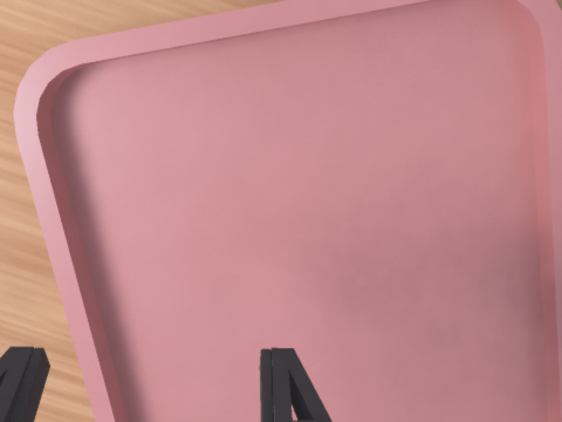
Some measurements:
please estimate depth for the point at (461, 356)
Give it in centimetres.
21.8 centimetres
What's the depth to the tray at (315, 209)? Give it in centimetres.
20.4 centimetres
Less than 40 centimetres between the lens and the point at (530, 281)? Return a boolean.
True
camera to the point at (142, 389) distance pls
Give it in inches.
8.8 inches
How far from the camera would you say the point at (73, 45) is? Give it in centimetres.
17.9 centimetres
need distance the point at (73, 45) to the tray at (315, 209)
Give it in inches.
3.9 inches
